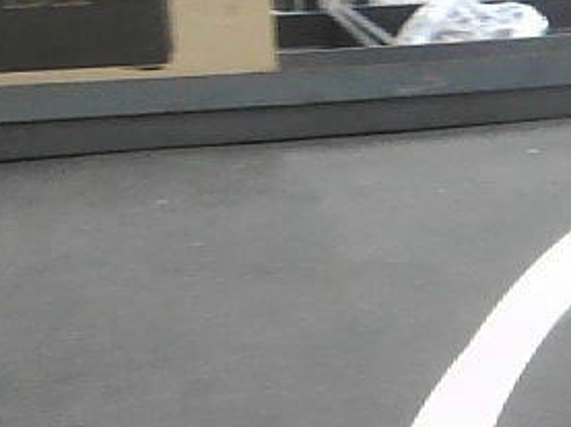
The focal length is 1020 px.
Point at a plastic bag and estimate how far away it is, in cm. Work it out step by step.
Location: (452, 21)
Edge pixels: (405, 23), (543, 14)
Size in the image = √((543 - 405)² + (23 - 14)²) = 138 px
Physical size ≈ 26.6 cm
Distance from the camera = focal length · physical size / size in the image = 1020 · 26.6 / 138 = 196.6 cm
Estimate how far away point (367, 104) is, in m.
1.099
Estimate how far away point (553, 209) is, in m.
0.925
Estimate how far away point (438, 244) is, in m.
0.854
